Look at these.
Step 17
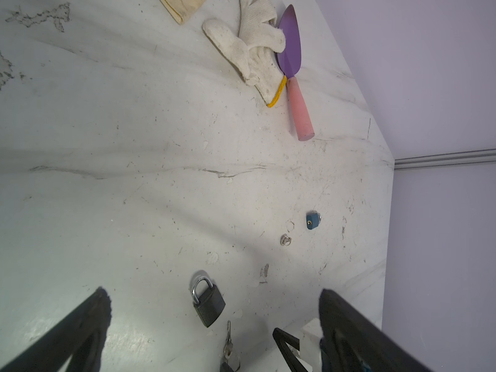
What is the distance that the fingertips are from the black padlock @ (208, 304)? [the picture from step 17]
0.158 meters

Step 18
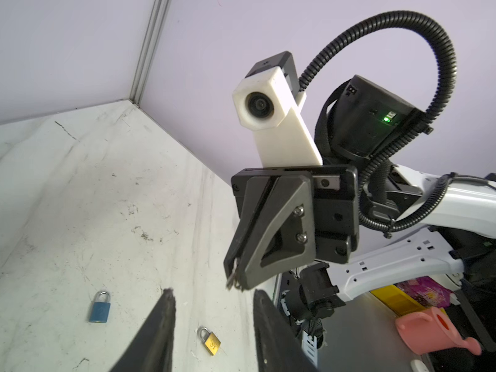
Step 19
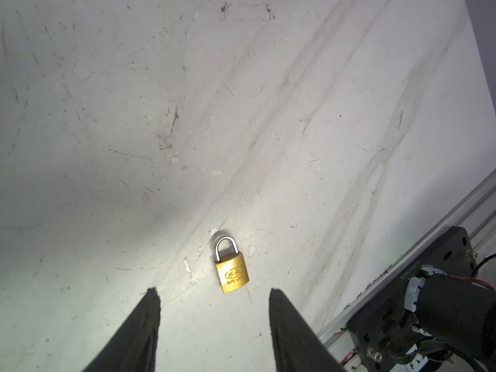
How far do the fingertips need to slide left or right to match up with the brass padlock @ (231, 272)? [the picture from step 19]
0.013 meters right

